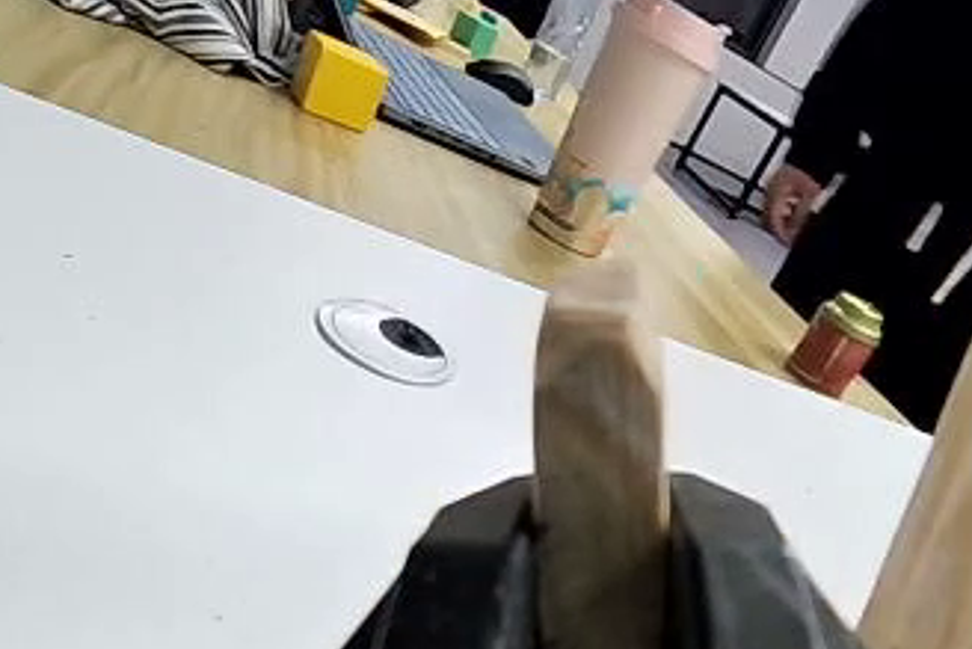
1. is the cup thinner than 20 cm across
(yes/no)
Yes.
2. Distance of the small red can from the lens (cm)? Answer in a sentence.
The distance between the camera and the small red can comes out to 66.0 cm.
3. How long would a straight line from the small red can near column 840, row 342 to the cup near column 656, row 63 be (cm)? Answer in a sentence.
The real-world distance between the small red can near column 840, row 342 and the cup near column 656, row 63 is approximately 24.2 cm.
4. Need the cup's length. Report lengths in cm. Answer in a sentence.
The longest visible dimension of the cup is 18.6 cm.
